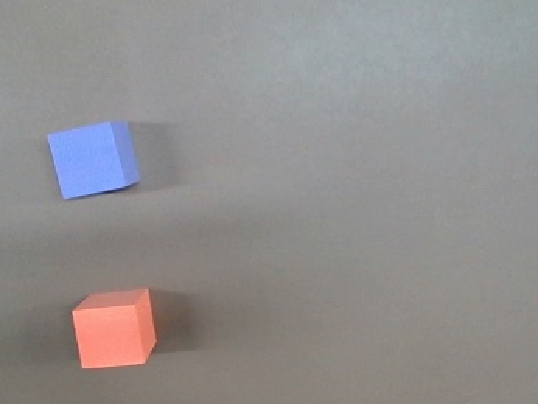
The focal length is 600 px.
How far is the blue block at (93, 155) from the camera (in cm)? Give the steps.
True size ≈ 5.9 cm
Endpoints: (87, 126), (101, 192)
Size in pixels = √((101 - 87)² + (192 - 126)²) = 67 px
Depth = focal length × true size / size in pixels = 600 × 5.9 / 67 = 52.8 cm
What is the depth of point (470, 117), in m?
0.587
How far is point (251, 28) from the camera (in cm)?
57.1
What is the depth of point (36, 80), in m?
0.584
